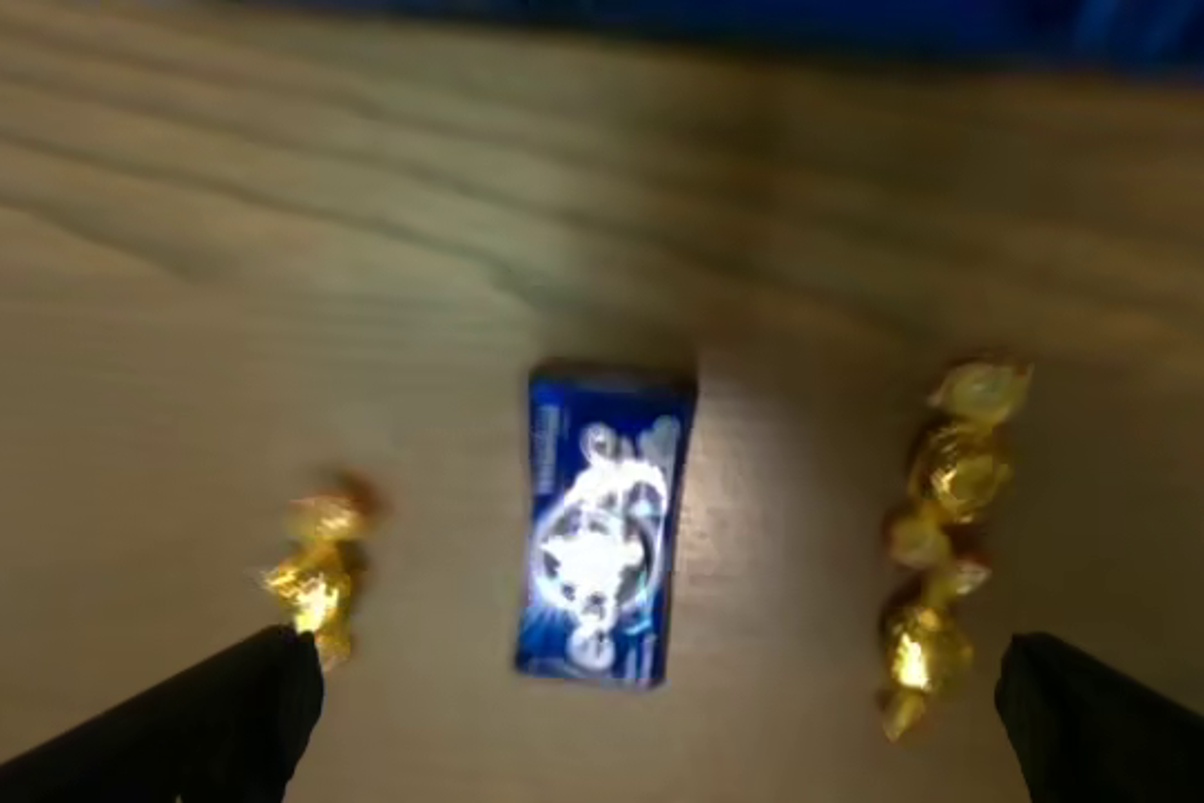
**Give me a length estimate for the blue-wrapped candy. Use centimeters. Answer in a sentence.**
The object referred to as the blue-wrapped candy is roughly 8.0 centimeters long.

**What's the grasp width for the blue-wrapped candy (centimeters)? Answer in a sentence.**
In reality, the blue-wrapped candy is 3.6 centimeters wide.

